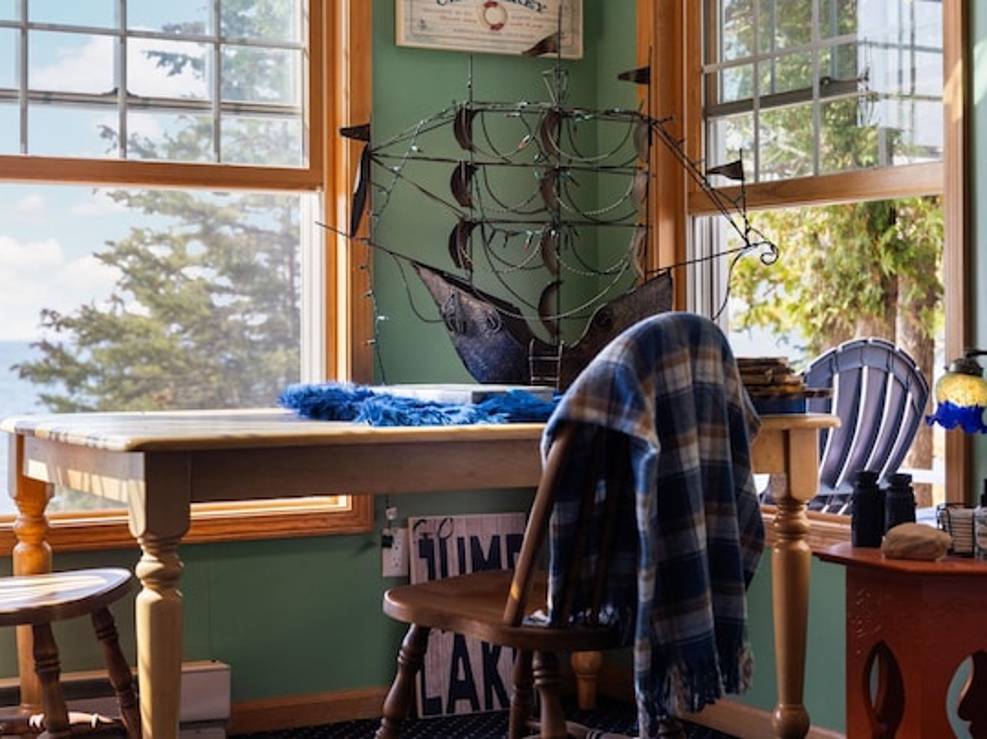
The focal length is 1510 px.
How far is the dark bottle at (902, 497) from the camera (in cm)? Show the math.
Edge pixels: (898, 471), (898, 525)
Physical size ≈ 10.5 cm
Size in the image = 525 − 471 = 54 px
Depth = focal length × physical size / size in the image = 1510 × 10.5 / 54 = 293.6 cm
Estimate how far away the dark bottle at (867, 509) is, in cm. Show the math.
Edge pixels: (867, 469), (867, 548)
Physical size ≈ 15.4 cm
Size in the image = 548 − 469 = 79 px
Depth = focal length × physical size / size in the image = 1510 × 15.4 / 79 = 294.4 cm
